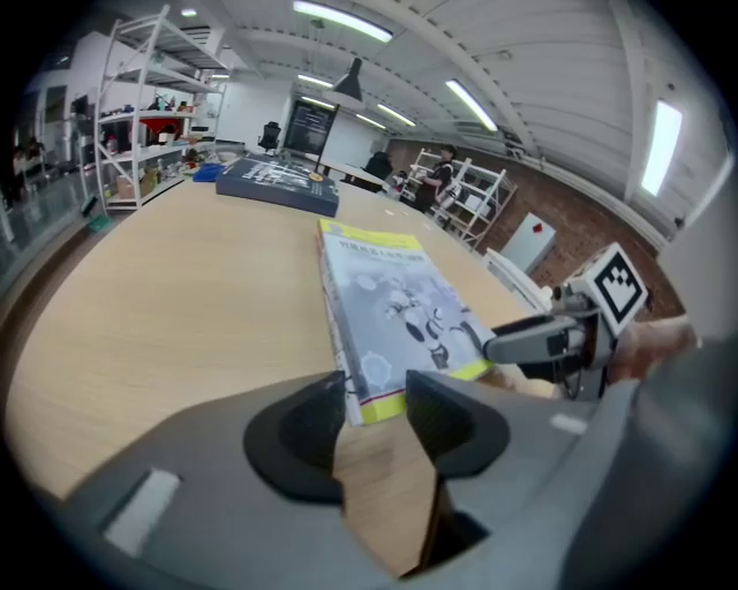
z offset the spot at (246, 145) from the spot at (354, 239): 148.0 inches
the spot at (290, 145) depth value: 204.9 inches
direct distance the spot at (481, 358)–the spot at (487, 246): 160.3 inches
point-to-point distance the spot at (421, 394)–the spot at (290, 145): 321.8 inches
the spot at (416, 341) distance to camera: 5.9 inches
the spot at (487, 246) camera depth: 129.6 inches
straight-line distance the spot at (416, 341) to the spot at (246, 145): 290.8 inches
